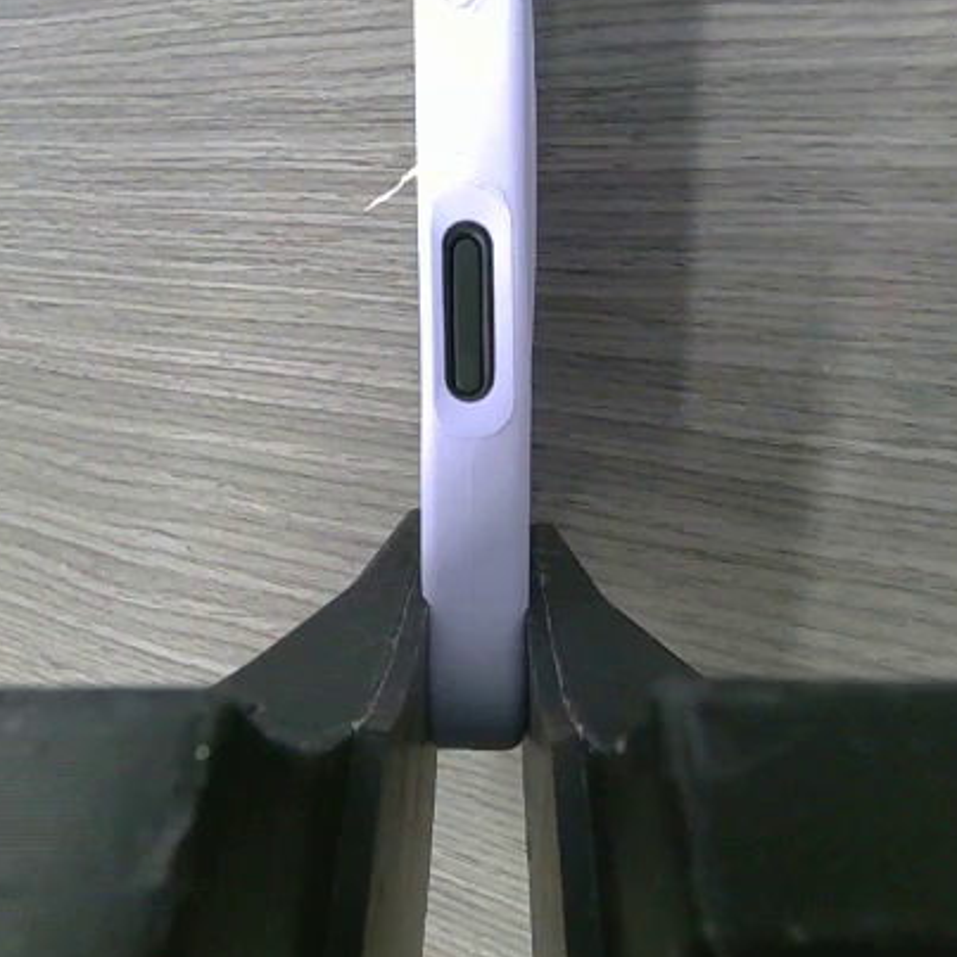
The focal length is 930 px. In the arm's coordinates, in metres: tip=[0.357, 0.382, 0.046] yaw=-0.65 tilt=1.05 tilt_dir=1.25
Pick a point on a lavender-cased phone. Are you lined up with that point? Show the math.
Lavender-cased phone: pixel (476, 298)
Going straight down, the gripper lands at: (547, 545)
Gap right in the image ≈ 0.026 m (measured in the arm's xy plane; from this camera angle, the point appears left of the landing spot)
Gap up in the image ≈ 0.026 m
Image right, in the arm's axes = (cos(yaw), sin(yaw)) = (cos(-0.65), sin(-0.65)) = (0.796, -0.605)
Image up, in the arm's axes = (-sin(yaw), cos(yaw)) = (0.605, 0.796)
Move = gap right * image right + gap up * image up = 0.026 * (0.796, -0.605) + 0.026 * (0.605, 0.796) = (0.036, 0.005) m
Goal = tip + move = (0.357, 0.382) + (0.036, 0.005) = (0.393, 0.387) m
Distance to move = sqrt(0.036^2 + 0.005^2) = 0.036 m
Lined up (within 0.02 m)? 0.036 >= 0.02, so no
